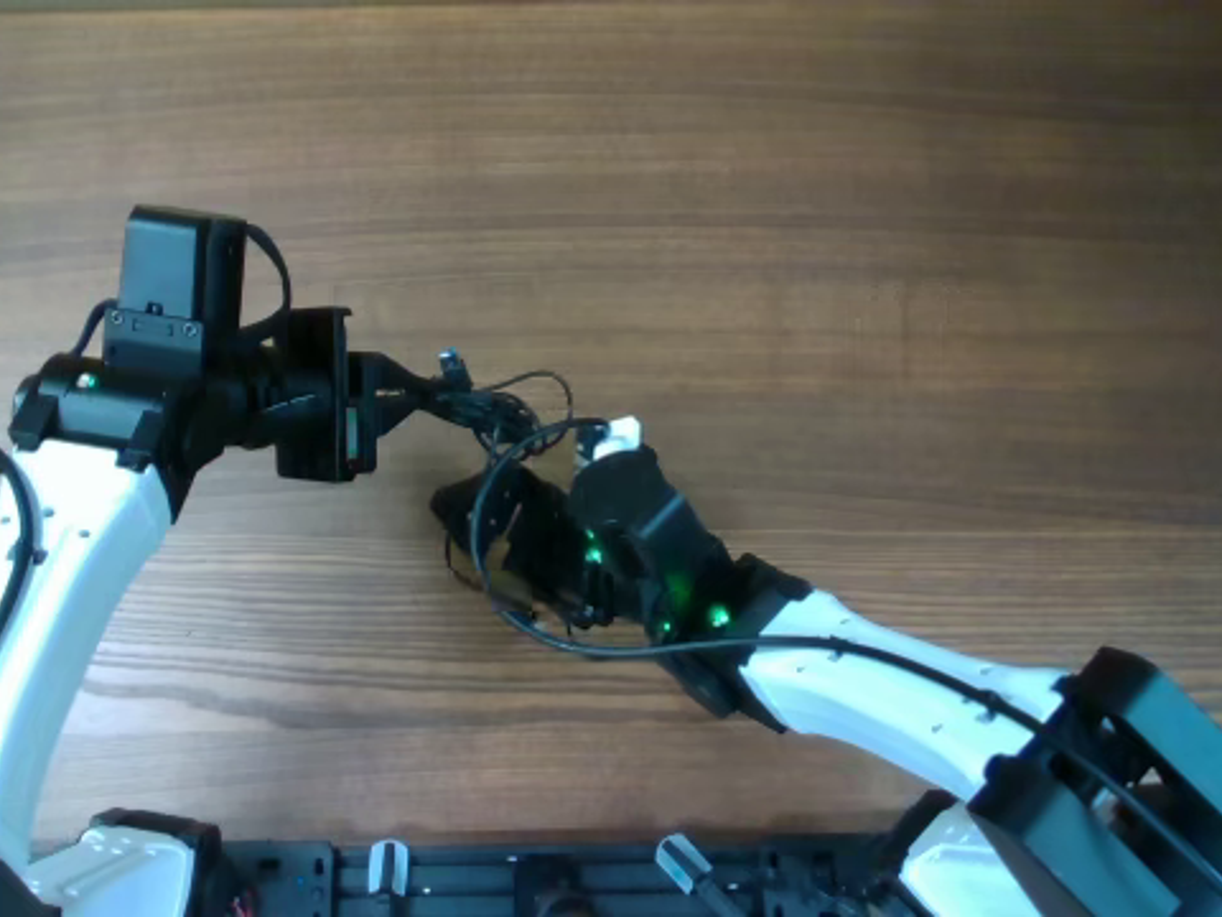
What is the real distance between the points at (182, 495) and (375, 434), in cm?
14.8
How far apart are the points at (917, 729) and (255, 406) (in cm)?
37.1
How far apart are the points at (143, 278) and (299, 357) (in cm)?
11.0
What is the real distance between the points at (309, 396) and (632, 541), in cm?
19.8
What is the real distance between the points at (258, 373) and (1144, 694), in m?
0.443
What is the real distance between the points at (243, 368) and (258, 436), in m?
0.039
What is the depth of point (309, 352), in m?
0.667
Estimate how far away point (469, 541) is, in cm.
74.7
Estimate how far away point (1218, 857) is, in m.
0.439
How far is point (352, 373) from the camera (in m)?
0.681
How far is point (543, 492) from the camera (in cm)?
75.6
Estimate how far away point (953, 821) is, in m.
0.661
